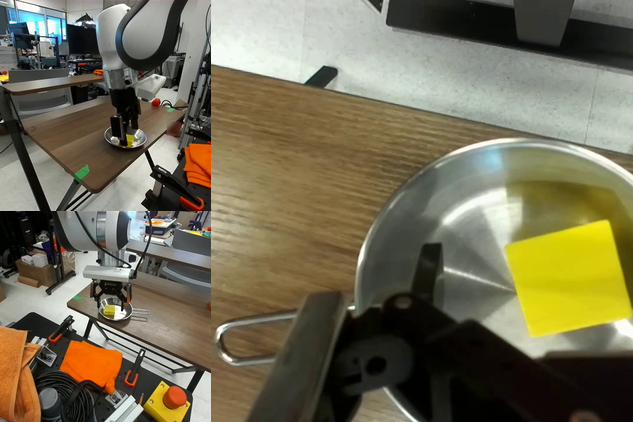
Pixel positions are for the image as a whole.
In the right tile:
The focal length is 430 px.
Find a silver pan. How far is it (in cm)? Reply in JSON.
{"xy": [475, 246], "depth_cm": 19.1}
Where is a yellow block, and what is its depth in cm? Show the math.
Pixel: (567, 278)
Endpoints: (516, 293), (622, 267)
Size in the image = √((622 − 516)² + (293 − 267)²) = 109 px
Real size ≈ 4.3 cm
Depth = focal length × real size / size in the image = 430 × 4.3 / 109 = 17.0 cm
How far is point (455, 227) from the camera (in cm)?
19.1
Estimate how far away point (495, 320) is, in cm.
19.4
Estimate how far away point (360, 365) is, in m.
0.112
